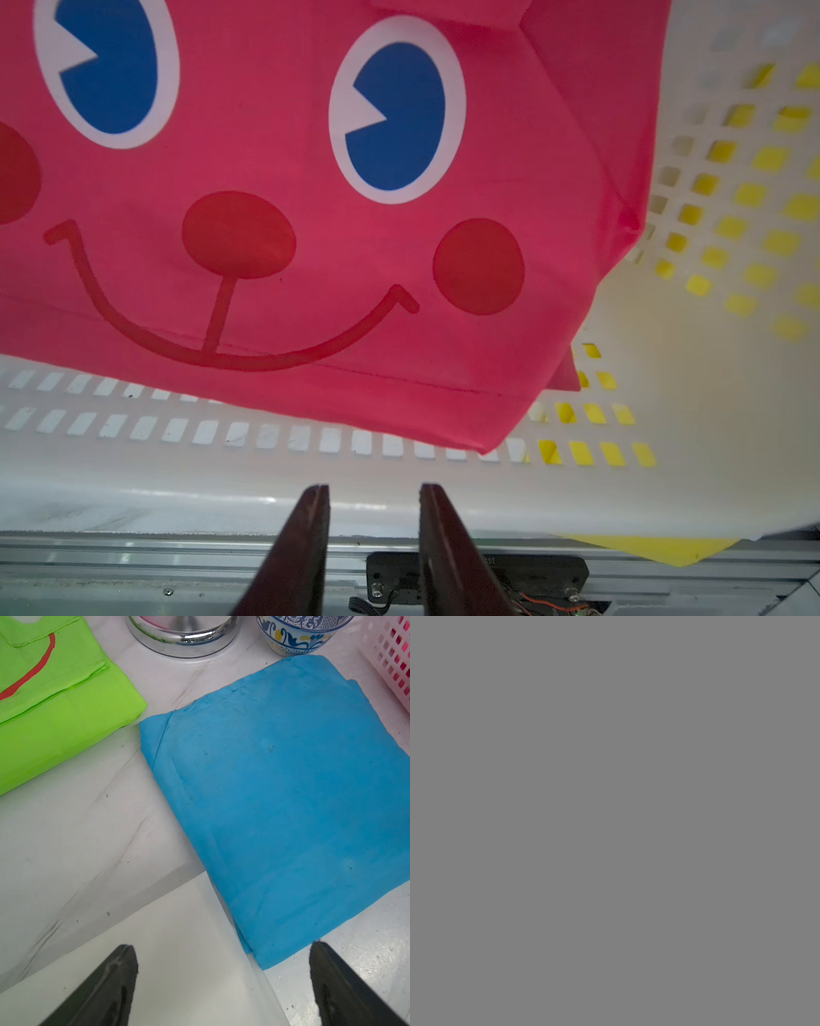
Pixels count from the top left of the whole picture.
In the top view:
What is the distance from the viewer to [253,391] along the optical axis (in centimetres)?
12.7

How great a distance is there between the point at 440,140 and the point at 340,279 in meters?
0.06

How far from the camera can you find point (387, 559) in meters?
0.31

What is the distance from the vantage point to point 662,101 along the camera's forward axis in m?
0.15

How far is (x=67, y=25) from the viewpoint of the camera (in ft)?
0.33

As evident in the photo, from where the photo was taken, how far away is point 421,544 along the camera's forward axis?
0.09 m

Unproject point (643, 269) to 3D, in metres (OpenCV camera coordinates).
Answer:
(0.112, -0.017, 0.181)

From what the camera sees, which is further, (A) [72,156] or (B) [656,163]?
(B) [656,163]

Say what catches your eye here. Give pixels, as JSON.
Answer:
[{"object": "basket", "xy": [694, 480]}]

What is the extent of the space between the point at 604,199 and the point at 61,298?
22.2 centimetres

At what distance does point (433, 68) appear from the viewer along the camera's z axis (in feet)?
0.39

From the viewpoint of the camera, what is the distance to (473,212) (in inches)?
5.44

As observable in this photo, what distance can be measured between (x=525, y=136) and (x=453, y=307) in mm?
65

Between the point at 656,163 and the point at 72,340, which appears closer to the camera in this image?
the point at 72,340

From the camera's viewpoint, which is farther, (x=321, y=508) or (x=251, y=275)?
(x=251, y=275)

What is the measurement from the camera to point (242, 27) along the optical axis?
0.11m

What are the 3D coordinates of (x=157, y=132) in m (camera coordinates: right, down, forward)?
(-0.091, -0.059, 0.115)
